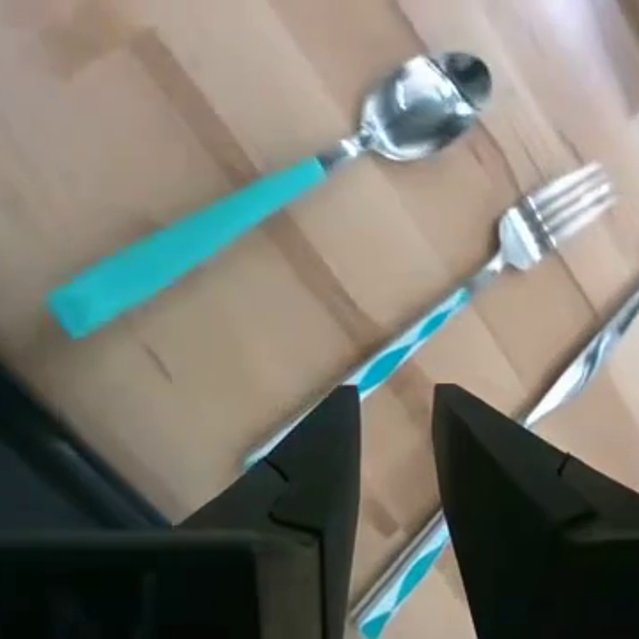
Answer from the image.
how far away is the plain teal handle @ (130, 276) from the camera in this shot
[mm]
The plain teal handle @ (130, 276) sits 202 millimetres from the camera.
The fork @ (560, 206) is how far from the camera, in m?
The fork @ (560, 206) has a depth from the camera of 0.282 metres.
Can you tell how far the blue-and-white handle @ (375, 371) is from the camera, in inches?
The z-distance from the camera to the blue-and-white handle @ (375, 371) is 9.5 inches.
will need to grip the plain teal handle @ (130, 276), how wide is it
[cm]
Edge to edge, the plain teal handle @ (130, 276) spans 1.6 centimetres.
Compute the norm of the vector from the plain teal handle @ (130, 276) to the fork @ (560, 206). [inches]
A string stretched from the plain teal handle @ (130, 276) to the fork @ (560, 206) would measure 7.9 inches.
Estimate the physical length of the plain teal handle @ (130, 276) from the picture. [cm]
Measured end to end, the plain teal handle @ (130, 276) is approximately 11.0 centimetres.
